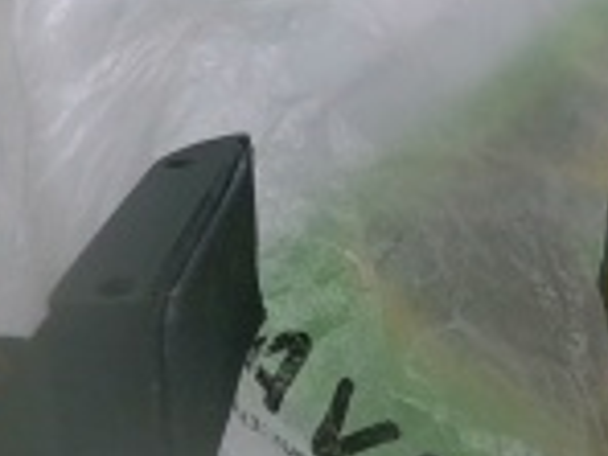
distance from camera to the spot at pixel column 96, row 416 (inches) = 2.8
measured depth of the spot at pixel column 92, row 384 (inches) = 2.8
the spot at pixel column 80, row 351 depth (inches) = 2.8
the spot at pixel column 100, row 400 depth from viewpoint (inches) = 2.8
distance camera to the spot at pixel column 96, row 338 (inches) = 2.8
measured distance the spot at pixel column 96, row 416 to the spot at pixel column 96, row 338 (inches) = 0.2
